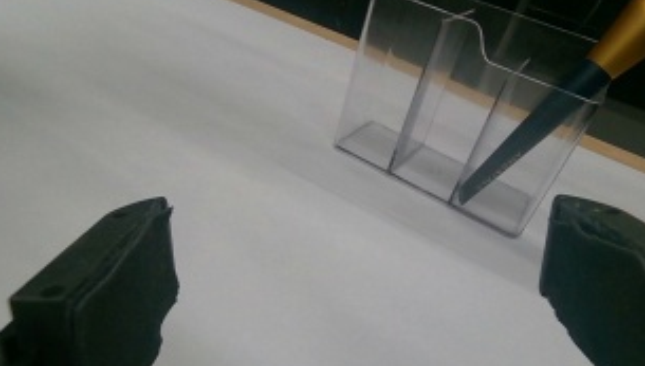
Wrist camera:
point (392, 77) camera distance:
260 mm
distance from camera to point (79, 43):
347 mm
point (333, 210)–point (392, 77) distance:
82 mm
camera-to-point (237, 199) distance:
237 mm
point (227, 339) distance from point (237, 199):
84 mm
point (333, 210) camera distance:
248 mm
